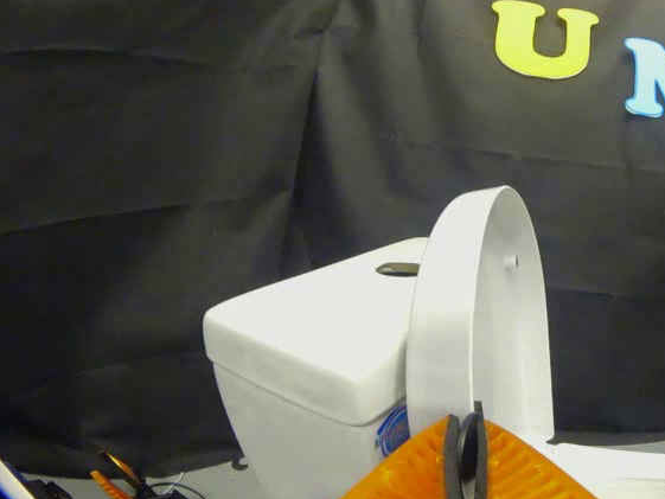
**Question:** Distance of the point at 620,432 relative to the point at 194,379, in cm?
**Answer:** 126.9cm

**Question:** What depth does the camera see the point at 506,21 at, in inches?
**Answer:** 36.1in

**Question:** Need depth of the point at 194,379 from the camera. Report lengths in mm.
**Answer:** 885mm

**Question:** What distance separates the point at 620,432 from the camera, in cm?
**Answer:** 84.8cm

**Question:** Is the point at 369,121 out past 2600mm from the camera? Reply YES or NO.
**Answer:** NO

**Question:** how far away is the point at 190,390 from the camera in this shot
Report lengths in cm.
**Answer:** 87.3cm

